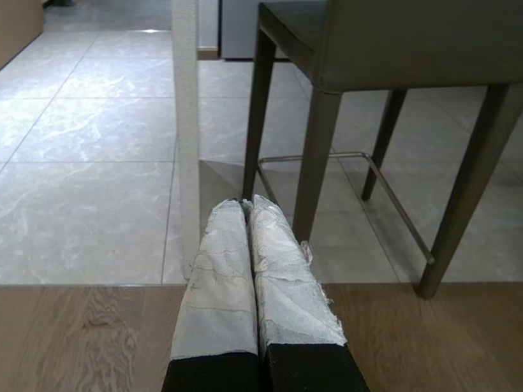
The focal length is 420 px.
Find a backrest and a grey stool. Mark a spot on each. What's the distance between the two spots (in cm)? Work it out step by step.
Backrest: at (398, 43), depth: about 61.6 cm
Grey stool: at (363, 45), depth: about 61.1 cm
Gap in the image plane: about 5.4 cm
Depth gap = 61.6 - 61.1 = 0.5 cm
Straight-line distance = sqrt(gap in the image plane^2 + depth gap^2) = sqrt(5.4^2 + 0.5^2) = 5.4 cm
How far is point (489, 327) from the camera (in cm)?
97.5
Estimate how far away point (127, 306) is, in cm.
101.0
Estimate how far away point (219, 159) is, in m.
1.56
